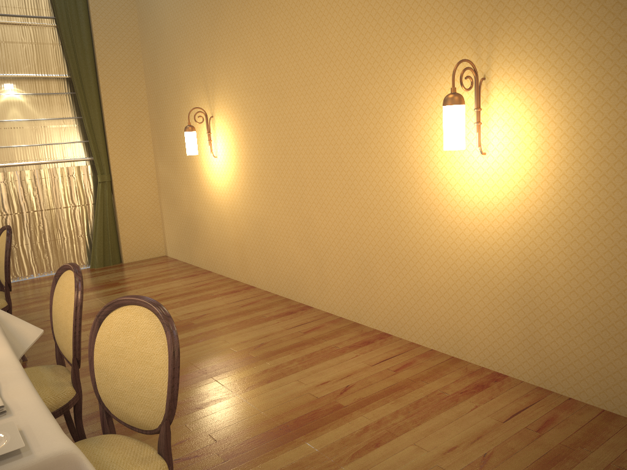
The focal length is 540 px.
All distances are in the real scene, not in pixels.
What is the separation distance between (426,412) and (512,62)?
6.13 ft

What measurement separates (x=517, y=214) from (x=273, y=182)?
94.7 inches

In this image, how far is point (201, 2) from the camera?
5.31 m

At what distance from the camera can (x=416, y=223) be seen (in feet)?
11.6

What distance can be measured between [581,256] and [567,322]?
0.37m

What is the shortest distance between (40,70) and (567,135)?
5765 millimetres

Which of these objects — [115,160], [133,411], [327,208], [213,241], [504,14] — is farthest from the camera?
[115,160]

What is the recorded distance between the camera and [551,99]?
268cm

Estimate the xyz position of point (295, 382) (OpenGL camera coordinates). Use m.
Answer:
(-0.11, -0.88, -3.25)

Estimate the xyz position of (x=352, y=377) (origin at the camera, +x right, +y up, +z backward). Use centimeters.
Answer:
(24, -86, -326)

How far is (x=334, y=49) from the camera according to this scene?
12.8ft

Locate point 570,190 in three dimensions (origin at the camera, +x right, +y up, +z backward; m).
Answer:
(1.27, 0.22, -2.69)

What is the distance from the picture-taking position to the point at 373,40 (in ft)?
11.7

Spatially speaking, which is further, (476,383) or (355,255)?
(355,255)

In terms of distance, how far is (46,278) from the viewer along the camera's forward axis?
6.34 metres

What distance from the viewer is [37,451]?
1.29 meters

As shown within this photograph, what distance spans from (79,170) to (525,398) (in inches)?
224

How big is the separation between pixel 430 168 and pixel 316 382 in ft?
4.85

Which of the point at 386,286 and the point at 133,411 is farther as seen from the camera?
the point at 386,286

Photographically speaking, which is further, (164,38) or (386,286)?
(164,38)

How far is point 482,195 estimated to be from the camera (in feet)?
10.2

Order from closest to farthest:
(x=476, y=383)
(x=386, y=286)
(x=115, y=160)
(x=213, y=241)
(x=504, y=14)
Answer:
(x=504, y=14) < (x=476, y=383) < (x=386, y=286) < (x=213, y=241) < (x=115, y=160)

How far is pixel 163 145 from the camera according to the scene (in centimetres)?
663
